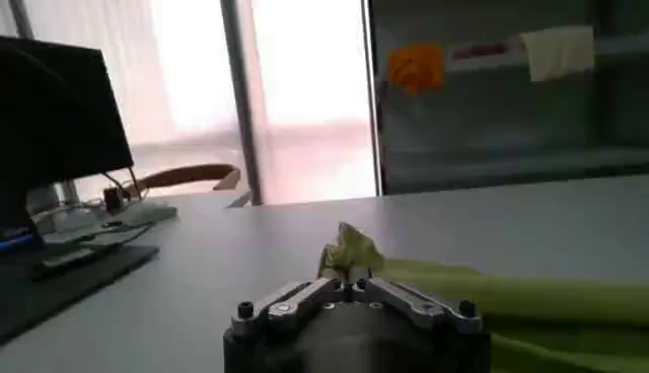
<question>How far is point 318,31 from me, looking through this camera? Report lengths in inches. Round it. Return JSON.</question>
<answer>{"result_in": 67}</answer>
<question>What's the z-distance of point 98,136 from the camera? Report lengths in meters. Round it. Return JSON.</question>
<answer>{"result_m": 0.87}</answer>
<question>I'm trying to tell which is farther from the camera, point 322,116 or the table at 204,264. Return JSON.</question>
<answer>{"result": "point 322,116"}</answer>
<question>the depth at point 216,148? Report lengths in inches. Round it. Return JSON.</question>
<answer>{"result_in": 77}</answer>
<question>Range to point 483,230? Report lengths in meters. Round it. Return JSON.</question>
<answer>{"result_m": 0.45}</answer>
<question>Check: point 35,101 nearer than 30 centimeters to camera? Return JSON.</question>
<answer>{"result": false}</answer>
